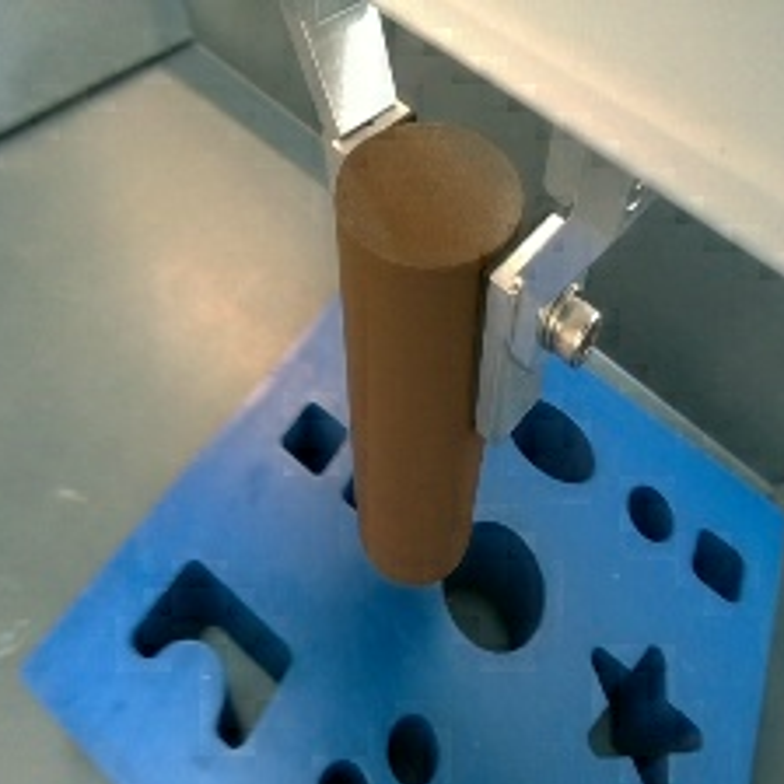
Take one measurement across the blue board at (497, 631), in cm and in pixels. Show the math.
Real size ≈ 26.1 cm
Opposite edges: (101, 571), (765, 673)
Size in pixels = √((765 − 101)² + (673 − 571)²) = 672 px
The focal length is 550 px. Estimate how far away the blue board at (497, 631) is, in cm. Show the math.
Distance from the camera = focal length × real size / size in pixels = 550 × 26.1 / 672 = 21.4 cm
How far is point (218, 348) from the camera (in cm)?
31.6
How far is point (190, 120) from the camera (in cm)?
40.5
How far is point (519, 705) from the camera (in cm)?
20.0
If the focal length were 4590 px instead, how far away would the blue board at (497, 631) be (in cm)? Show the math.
Distance from the camera = focal length × real size / size in pixels = 4590 × 26.1 / 672 = 178.3 cm
